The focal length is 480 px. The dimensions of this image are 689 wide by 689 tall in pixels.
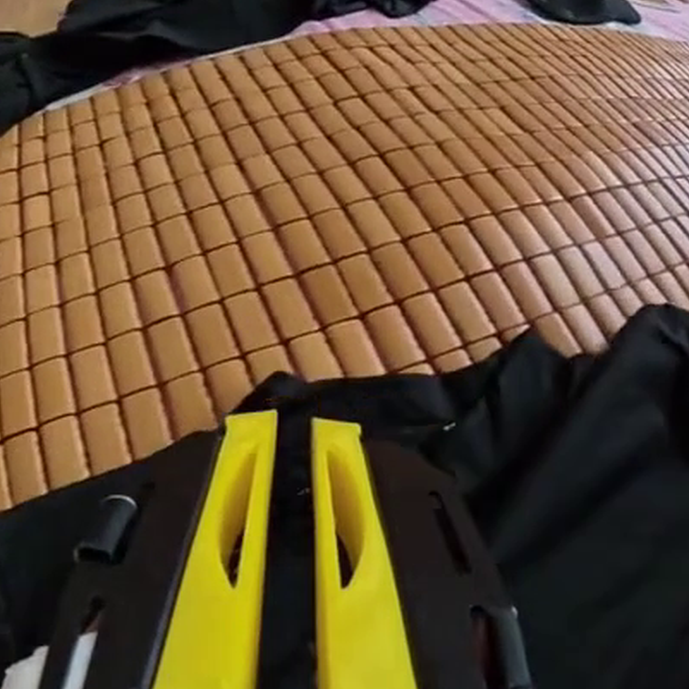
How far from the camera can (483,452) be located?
282 mm

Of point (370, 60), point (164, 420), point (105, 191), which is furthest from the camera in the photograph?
point (370, 60)

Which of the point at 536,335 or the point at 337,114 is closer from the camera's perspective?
the point at 536,335

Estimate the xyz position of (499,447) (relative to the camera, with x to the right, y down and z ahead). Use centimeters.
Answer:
(9.6, 6.1, 28.5)

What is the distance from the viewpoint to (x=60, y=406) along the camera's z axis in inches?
10.91

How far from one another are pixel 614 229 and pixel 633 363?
152 mm

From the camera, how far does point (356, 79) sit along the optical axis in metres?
0.473

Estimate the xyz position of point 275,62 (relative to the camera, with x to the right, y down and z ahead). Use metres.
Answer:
(-0.069, -0.313, 0.488)

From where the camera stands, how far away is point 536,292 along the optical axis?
35.3 cm

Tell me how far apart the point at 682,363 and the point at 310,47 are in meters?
0.489

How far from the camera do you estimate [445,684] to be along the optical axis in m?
0.058

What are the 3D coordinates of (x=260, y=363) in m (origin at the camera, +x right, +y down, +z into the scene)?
(-0.054, 0.012, 0.305)

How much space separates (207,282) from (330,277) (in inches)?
3.45

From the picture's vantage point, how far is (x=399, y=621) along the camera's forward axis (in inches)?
2.68

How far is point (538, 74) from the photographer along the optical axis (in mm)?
525

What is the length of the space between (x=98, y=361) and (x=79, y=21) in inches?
18.46

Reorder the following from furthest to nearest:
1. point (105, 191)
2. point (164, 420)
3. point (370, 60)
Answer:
point (370, 60) → point (105, 191) → point (164, 420)

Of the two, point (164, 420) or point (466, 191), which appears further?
point (466, 191)

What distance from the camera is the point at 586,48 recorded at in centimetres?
59.6

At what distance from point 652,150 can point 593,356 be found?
327 millimetres

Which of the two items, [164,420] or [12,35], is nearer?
[164,420]

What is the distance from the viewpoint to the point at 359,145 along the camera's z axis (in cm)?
41.9
